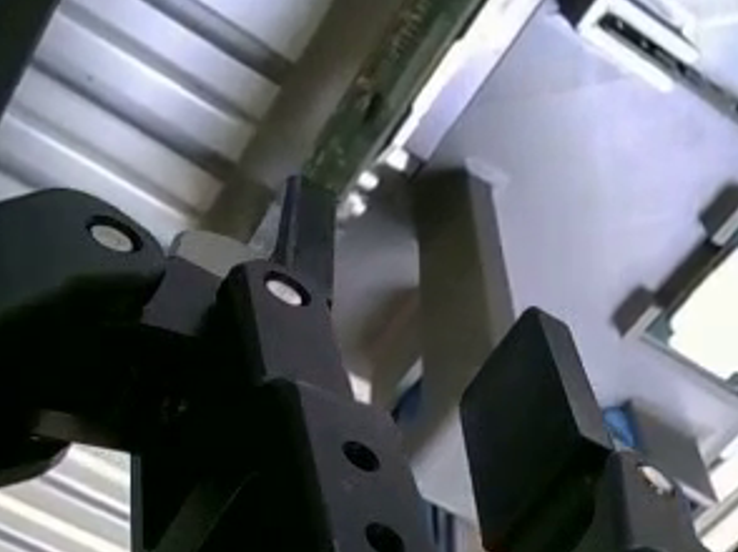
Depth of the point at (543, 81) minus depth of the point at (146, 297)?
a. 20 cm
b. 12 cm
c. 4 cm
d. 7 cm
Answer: a
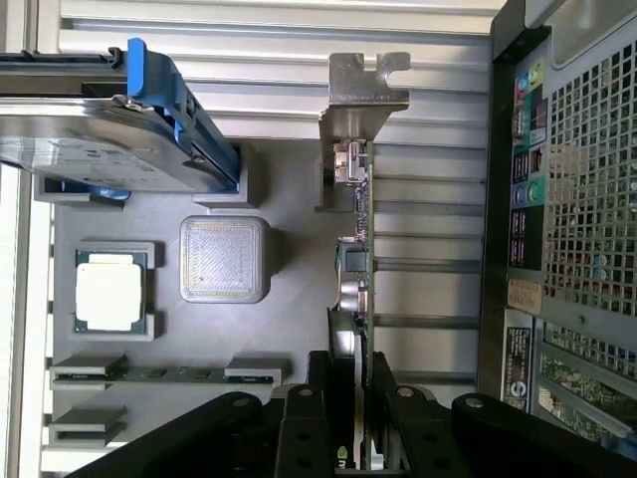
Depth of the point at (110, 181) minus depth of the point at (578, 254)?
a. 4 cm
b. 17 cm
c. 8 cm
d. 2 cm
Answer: a
